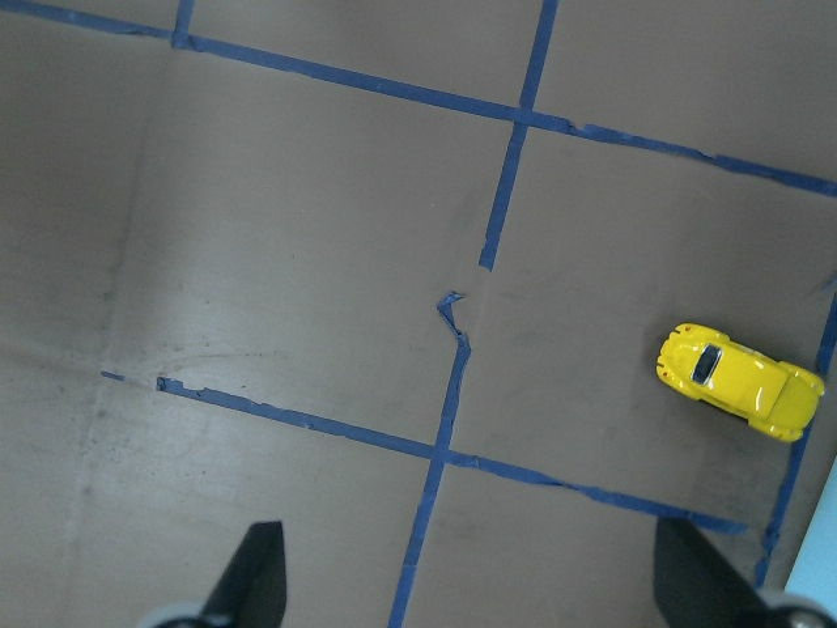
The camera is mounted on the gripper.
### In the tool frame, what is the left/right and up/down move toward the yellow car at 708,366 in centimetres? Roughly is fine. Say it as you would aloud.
Right seventeen centimetres, up zero centimetres.

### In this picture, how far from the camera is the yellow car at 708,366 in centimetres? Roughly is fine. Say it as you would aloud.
Thirty-eight centimetres.

